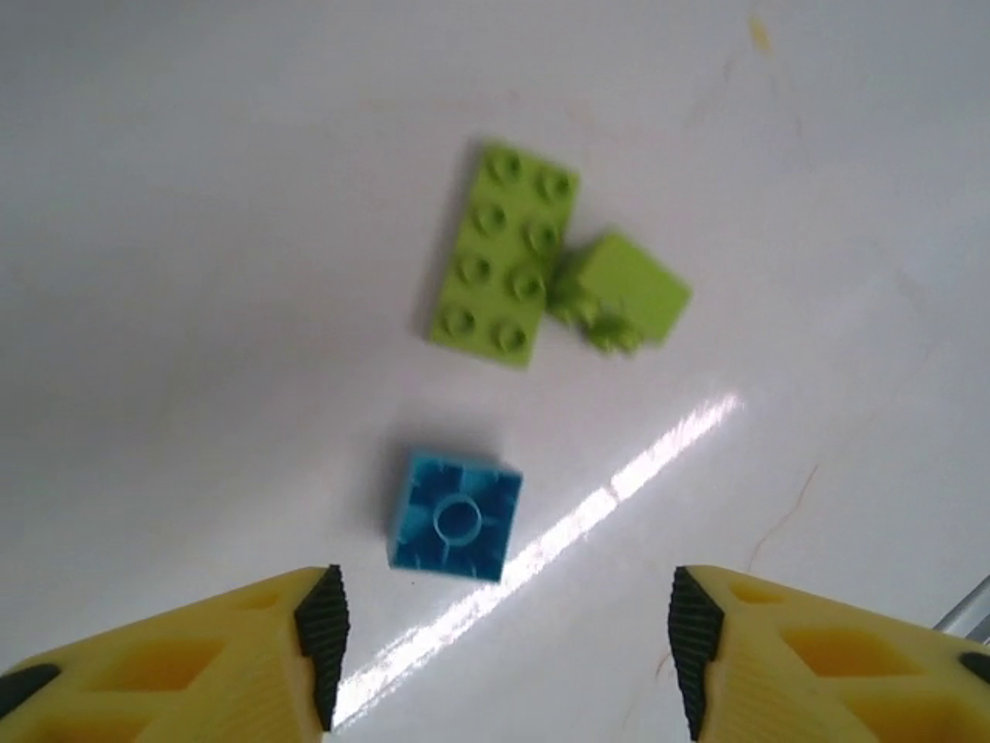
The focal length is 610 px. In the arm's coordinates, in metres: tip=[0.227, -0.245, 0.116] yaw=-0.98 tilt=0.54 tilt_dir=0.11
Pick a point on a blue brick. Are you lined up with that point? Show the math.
Blue brick: pixel (455, 514)
Spot straight below the gripper: (431, 502)
Offset right in the picture ≈ 0.007 m
Offset up in the picture ≈ -0.004 m
Picture right, in the arm's axes = (cos(yaw), sin(yaw)) = (cos(-0.98), sin(-0.98)) = (0.557, -0.830)
Picture up, in the arm's axes = (-sin(yaw), cos(yaw)) = (0.830, 0.557)
Move = offset right × picture right + offset up × picture up = 0.007 × (0.557, -0.830) + (-0.004) × (0.830, 0.557) = (0.001, -0.008) m
New position = tip + move = (0.227, -0.245) + (0.001, -0.008) = (0.228, -0.253) m
Length of the move = √(0.001² + (-0.008)²) = 0.008 m
Lined up (within 0.02 m)? 0.008 < 0.02, so yes
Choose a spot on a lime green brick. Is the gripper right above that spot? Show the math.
Lime green brick: pixel (520, 202)
Spot straight below the gripper: (431, 502)
Offset right in the picture ≈ 0.028 m
Offset up in the picture ≈ 0.087 m
Picture right, in the arm's axes = (cos(yaw), sin(yaw)) = (cos(-0.98), sin(-0.98)) = (0.557, -0.830)
Picture up, in the arm's axes = (-sin(yaw), cos(yaw)) = (0.830, 0.557)
Move = offset right × picture right + offset up × picture up = 0.028 × (0.557, -0.830) + 0.087 × (0.830, 0.557) = (0.088, 0.025) m
New position = tip + move = (0.227, -0.245) + (0.088, 0.025) = (0.315, -0.220) m
Length of the move = √(0.088² + 0.025²) = 0.091 m
Lined up (within 0.02 m)? 0.091 ≥ 0.02, so no
